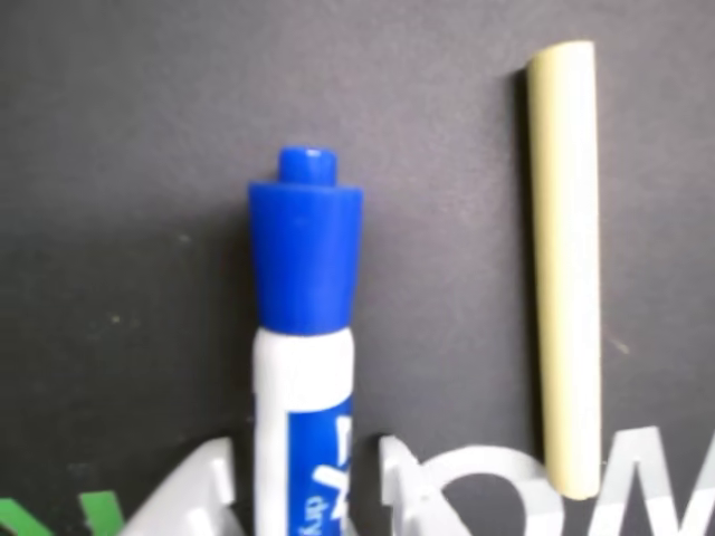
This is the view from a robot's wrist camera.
Operator: Tell me the distance from the viewpoint to point column 634, row 441. Use metres.
Robot: 0.082
Operator: I want to know how far point column 677, row 474 is from the camera. Use metres.
Robot: 0.084
Operator: How far are point column 585, row 255 and point column 634, row 441 from each other, in metres?
Robot: 0.048
